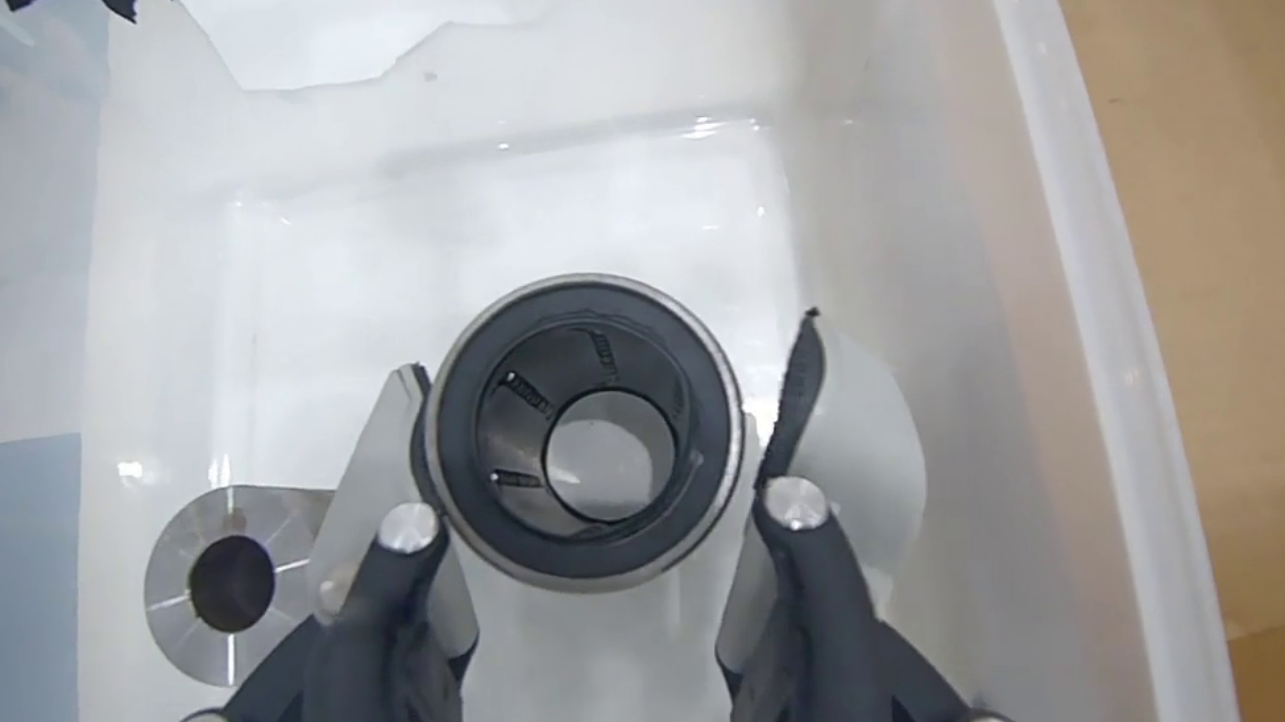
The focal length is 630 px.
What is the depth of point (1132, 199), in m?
0.17
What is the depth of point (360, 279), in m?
0.19
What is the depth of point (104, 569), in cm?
17.4
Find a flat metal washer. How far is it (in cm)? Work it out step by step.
Location: (231, 584)
Edges: (212, 684), (246, 485)
Apparent span = √((246 - 212)² + (684 - 485)²) = 202 px
Real span ≈ 3.9 cm
Depth = focal length × real span / apparent span = 630 × 3.9 / 202 = 12.2 cm
